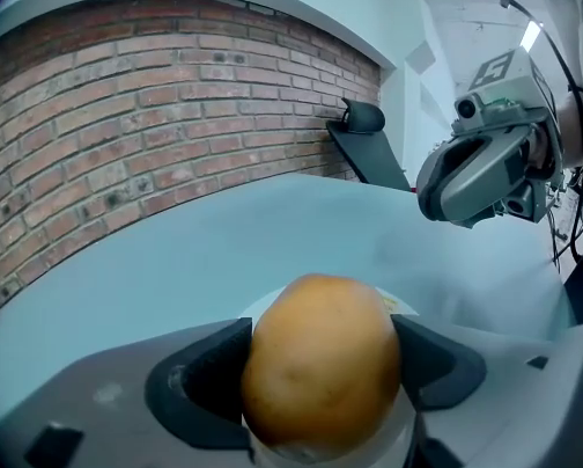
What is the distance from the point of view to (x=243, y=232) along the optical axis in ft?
0.964

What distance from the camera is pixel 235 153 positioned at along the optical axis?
0.570m

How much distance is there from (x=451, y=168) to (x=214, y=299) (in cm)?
25.9

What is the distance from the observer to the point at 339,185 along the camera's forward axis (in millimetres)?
481

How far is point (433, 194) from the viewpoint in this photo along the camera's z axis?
0.302 ft

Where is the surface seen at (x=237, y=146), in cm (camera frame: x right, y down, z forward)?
(-19.2, -29.8, 56.6)

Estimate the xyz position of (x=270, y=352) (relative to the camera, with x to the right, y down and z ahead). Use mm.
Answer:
(-10, 49, 65)

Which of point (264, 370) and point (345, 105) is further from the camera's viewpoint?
point (345, 105)

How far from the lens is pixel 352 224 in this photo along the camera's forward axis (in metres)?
0.271

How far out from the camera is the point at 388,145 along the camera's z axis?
0.867 meters

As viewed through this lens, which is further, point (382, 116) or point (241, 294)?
point (382, 116)

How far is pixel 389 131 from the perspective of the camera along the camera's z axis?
1.043 metres

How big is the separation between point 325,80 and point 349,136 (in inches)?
12.57

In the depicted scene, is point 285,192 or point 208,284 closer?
point 208,284

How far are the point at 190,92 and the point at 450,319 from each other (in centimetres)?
72.9

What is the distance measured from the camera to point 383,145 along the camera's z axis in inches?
32.97

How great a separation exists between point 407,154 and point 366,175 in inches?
29.18

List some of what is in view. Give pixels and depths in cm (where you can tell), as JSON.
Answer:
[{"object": "food", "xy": [319, 368], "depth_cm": 5.3}, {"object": "brick wall", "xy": [123, 111]}]
